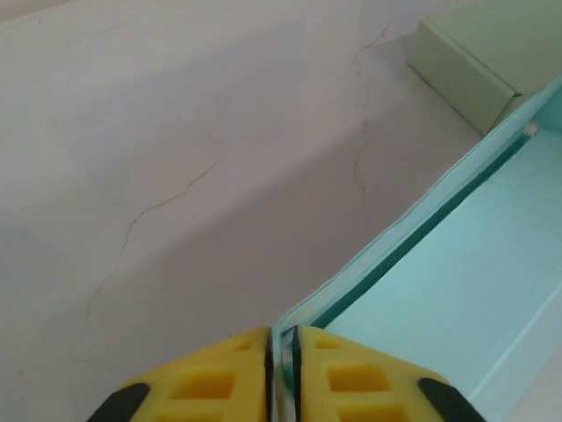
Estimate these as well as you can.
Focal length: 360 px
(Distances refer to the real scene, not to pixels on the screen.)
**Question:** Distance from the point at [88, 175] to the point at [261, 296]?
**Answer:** It's about 16 cm.

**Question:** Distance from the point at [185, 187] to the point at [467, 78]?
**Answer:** It's about 22 cm.

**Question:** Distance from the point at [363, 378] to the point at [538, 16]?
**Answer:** It's about 34 cm.

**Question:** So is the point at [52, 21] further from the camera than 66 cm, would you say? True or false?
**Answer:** false

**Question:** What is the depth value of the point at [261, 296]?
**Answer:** 21 cm or so.

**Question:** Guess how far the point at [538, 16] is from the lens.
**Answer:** 28 cm from the camera.

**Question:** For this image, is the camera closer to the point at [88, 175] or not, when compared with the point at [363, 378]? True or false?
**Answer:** false

